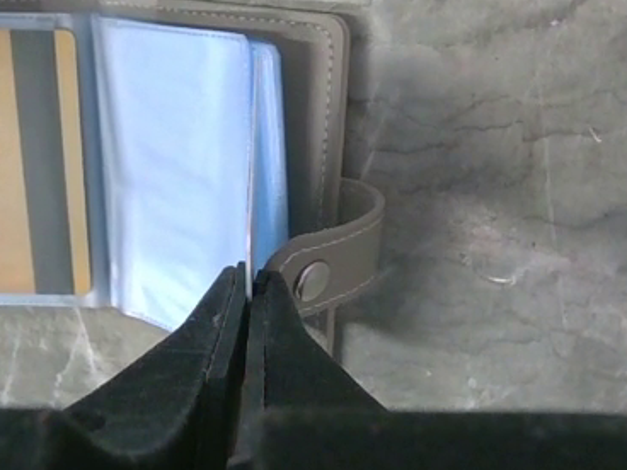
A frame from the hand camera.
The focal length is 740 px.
distance camera to the pale blue sleeve near <178, 152> (inches) = 7.9
depth of the spot at <535, 423> (inches) = 1.3
line length the pale blue sleeve near <178, 152> to the spot at <94, 218> (inches) = 1.8
the spot at <331, 271> camera depth (inches) = 6.5
the spot at <605, 50> z distance from camera (inches) = 6.0
sensor-to-spot at <150, 300> distance (inches) = 9.1
